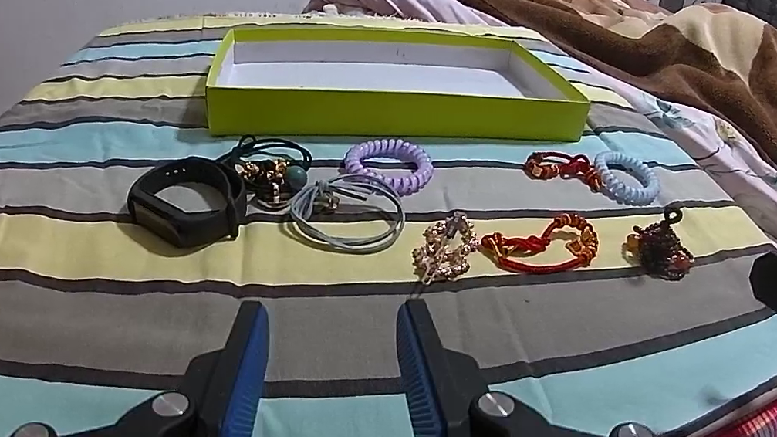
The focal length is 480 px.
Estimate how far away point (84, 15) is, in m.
1.16
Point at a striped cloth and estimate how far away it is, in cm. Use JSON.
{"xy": [18, 299], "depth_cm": 17.6}
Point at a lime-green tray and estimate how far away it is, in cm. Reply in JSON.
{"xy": [335, 69], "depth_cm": 41.6}
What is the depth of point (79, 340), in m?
0.16
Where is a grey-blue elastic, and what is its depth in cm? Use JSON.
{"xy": [356, 188], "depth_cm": 26.5}
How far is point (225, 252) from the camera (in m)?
0.22
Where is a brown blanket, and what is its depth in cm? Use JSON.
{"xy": [716, 59], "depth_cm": 63.8}
